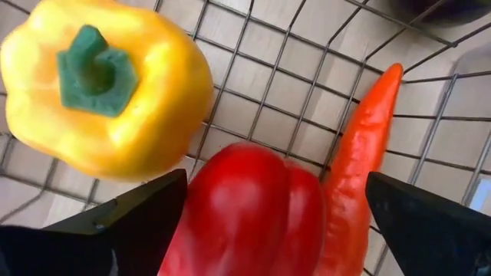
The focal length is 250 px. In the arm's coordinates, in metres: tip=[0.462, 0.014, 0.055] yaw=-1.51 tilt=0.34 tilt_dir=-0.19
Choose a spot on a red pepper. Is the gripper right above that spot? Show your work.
Red pepper: pixel (257, 207)
Going straight down, the gripper lands at: (270, 184)
Offset right in the picture ~ -0.007 m
Offset up in the picture ~ -0.009 m
Picture right, in the arm's axes = (cos(yaw), sin(yaw)) = (cos(-1.51), sin(-1.51)) = (0.061, -0.998)
Picture up, in the arm's axes = (-sin(yaw), cos(yaw)) = (0.998, 0.061)
Move = offset right * picture right + offset up * picture up = -0.007 * (0.061, -0.998) + (-0.009) * (0.998, 0.061) = (-0.009, 0.006) m
Goal = tip + move = (0.462, 0.014) + (-0.009, 0.006) = (0.453, 0.020) m
Distance to move = sqrt((-0.009)**2 + 0.006**2) = 0.011 m
Lined up (within 0.02 m)? 0.011 < 0.02, so yes
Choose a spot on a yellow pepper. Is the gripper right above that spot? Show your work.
Yellow pepper: pixel (107, 84)
Going straight down, the gripper lands at: (270, 184)
Offset right in the picture ~ -0.062 m
Offset up in the picture ~ 0.040 m
Picture right, in the arm's axes = (cos(yaw), sin(yaw)) = (cos(-1.51), sin(-1.51)) = (0.061, -0.998)
Picture up, in the arm's axes = (-sin(yaw), cos(yaw)) = (0.998, 0.061)
Move = offset right * picture right + offset up * picture up = -0.062 * (0.061, -0.998) + 0.040 * (0.998, 0.061) = (0.036, 0.064) m
Goal = tip + move = (0.462, 0.014) + (0.036, 0.064) = (0.498, 0.078) m
Distance to move = sqrt(0.036**2 + 0.064**2) = 0.073 m
Lined up (within 0.02 m)? 0.073 >= 0.02, so no
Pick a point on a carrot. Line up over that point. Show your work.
Carrot: pixel (360, 160)
Going straight down, the gripper lands at: (270, 184)
Offset right in the picture ~ 0.062 m
Offset up in the picture ~ 0.007 m
Picture right, in the arm's axes = (cos(yaw), sin(yaw)) = (cos(-1.51), sin(-1.51)) = (0.061, -0.998)
Picture up, in the arm's axes = (-sin(yaw), cos(yaw)) = (0.998, 0.061)
Move = offset right * picture right + offset up * picture up = 0.062 * (0.061, -0.998) + 0.007 * (0.998, 0.061) = (0.011, -0.061) m
Goal = tip + move = (0.462, 0.014) + (0.011, -0.061) = (0.473, -0.047) m
Distance to move = sqrt(0.011**2 + (-0.061)**2) = 0.062 m
Already lined up (within 0.02 m)? 0.062 >= 0.02, so no
